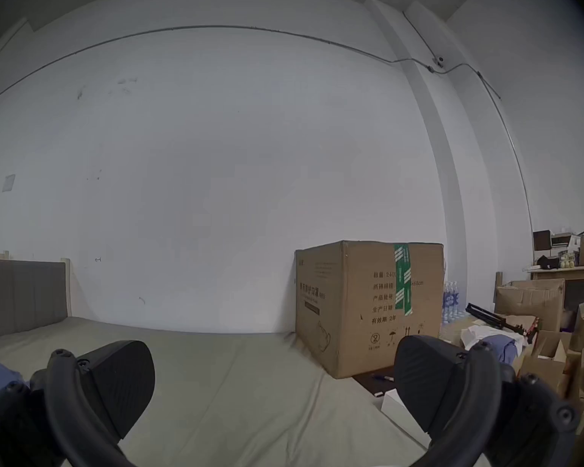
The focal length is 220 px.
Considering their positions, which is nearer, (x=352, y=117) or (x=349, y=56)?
(x=352, y=117)

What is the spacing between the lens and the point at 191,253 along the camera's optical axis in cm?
113.8

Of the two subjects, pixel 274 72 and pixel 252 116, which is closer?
pixel 252 116

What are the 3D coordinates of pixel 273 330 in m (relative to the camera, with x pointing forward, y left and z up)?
(1.193, 0.102, -0.573)

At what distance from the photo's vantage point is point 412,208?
5.315 feet

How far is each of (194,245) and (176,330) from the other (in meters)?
0.52

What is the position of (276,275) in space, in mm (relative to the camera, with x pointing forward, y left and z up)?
(1249, 90, -250)

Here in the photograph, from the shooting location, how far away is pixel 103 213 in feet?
3.31

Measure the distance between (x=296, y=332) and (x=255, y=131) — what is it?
51.63 inches

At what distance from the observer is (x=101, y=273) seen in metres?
0.96

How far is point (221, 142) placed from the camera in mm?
1276

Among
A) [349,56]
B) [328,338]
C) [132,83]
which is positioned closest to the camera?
[328,338]

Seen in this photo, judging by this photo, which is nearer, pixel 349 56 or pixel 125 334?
pixel 125 334

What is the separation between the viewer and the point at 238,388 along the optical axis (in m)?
0.55

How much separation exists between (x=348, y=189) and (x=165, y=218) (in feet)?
3.95

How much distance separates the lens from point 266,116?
1.39 m

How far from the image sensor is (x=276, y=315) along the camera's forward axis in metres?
1.21

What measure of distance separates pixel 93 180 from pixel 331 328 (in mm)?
1662

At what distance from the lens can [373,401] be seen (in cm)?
47.7

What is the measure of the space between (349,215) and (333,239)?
209 mm

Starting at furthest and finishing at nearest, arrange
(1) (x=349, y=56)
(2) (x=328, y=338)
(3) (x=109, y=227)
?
(1) (x=349, y=56), (3) (x=109, y=227), (2) (x=328, y=338)

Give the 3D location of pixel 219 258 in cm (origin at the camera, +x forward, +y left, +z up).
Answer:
(117.6, 41.4, -14.1)

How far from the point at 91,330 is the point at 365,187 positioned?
1.96m
